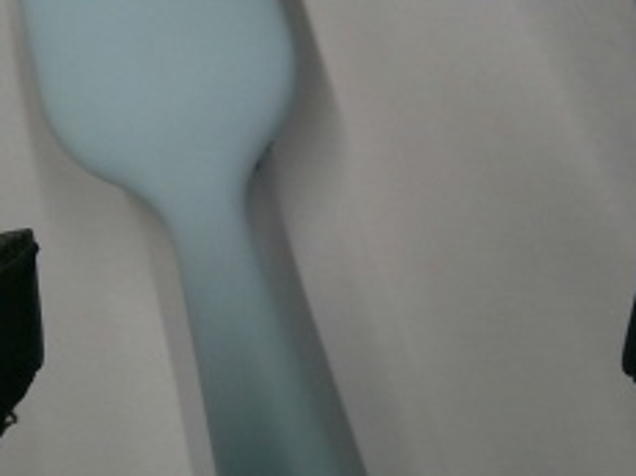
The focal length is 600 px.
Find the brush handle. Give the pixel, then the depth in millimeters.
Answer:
(273,422), 135 millimeters

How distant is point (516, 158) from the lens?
188 millimetres

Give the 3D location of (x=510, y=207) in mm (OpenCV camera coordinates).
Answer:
(57, -9, 184)

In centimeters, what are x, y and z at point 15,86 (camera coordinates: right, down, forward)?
(-10.2, -5.1, 19.1)

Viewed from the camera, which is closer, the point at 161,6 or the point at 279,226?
the point at 161,6

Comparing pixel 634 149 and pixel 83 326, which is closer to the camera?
pixel 83 326

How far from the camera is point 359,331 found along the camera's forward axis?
6.76 inches

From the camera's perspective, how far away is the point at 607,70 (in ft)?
0.650

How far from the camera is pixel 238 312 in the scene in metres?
0.142

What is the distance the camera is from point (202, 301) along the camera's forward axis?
0.144 meters

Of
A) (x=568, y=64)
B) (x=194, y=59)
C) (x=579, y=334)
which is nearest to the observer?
(x=194, y=59)

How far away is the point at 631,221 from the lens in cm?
18.4

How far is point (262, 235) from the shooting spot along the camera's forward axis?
17.9 cm

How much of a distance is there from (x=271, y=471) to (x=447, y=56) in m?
0.140

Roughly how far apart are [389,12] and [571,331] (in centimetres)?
11.7

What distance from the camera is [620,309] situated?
0.577ft

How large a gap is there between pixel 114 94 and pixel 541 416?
141 millimetres

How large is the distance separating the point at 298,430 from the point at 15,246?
79 millimetres
